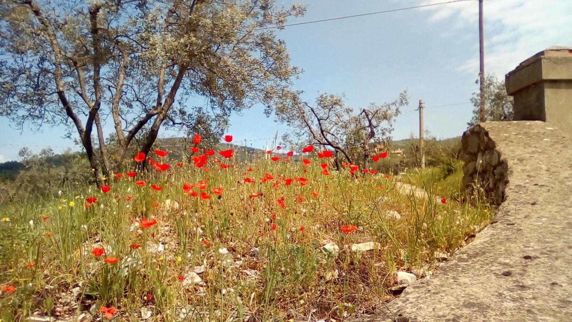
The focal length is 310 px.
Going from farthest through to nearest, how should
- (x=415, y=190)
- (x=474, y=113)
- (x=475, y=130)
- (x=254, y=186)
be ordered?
(x=474, y=113)
(x=475, y=130)
(x=254, y=186)
(x=415, y=190)

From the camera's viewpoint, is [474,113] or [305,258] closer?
[305,258]

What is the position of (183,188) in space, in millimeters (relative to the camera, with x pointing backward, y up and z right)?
(-2631, -227, -856)

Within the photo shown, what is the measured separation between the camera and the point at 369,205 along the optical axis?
3488 mm

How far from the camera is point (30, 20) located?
402 inches

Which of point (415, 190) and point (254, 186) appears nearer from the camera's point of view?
point (415, 190)

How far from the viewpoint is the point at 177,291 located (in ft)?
7.43

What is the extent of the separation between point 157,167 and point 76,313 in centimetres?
134

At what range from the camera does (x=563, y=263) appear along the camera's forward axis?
2.14 metres

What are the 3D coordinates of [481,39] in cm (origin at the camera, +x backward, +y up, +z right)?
(-1474, 572, 916)

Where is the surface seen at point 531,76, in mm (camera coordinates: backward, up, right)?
(-4969, 1341, 3881)

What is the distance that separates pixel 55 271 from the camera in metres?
2.42

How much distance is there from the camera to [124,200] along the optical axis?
3.07 m

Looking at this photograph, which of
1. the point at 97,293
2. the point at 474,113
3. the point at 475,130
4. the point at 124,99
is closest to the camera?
the point at 97,293

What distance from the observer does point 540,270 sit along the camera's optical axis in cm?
209

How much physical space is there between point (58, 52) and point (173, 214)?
9657 millimetres

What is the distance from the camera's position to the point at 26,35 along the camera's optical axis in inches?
379

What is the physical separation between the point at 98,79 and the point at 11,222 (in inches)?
365

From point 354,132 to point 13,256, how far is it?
46.7ft

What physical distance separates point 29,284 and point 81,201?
4.52 ft

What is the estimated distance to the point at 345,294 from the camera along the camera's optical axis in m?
2.26

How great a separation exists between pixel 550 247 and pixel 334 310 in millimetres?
1696
